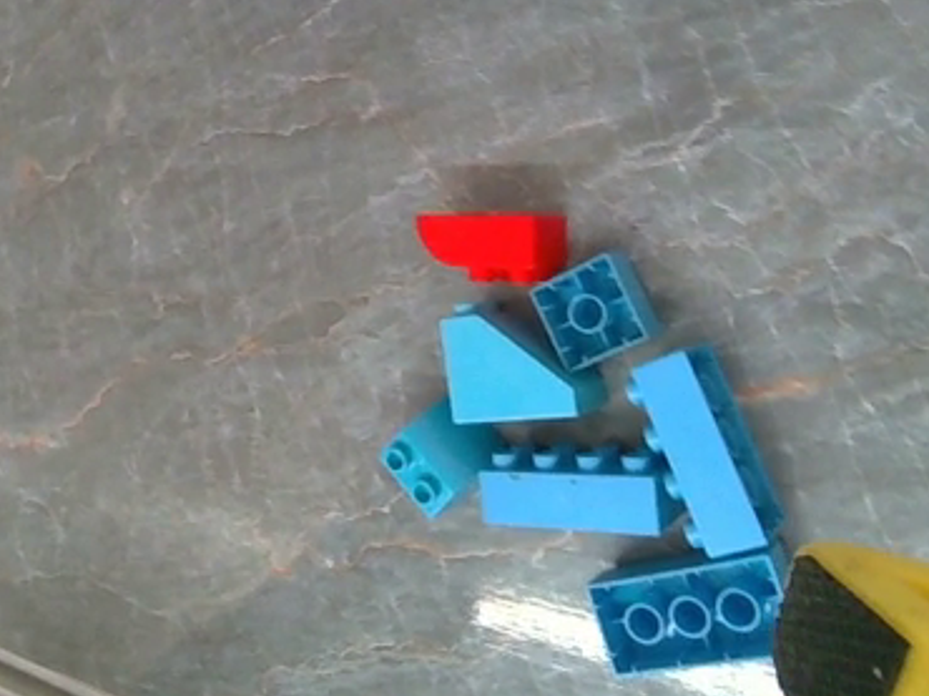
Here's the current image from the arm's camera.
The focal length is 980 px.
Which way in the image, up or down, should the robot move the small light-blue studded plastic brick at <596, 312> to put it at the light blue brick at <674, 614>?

Down.

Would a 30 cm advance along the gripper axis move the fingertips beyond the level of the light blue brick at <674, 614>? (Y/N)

Y.

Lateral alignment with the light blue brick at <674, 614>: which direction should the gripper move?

Right.

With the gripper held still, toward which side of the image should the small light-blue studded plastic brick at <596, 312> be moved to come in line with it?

Left.

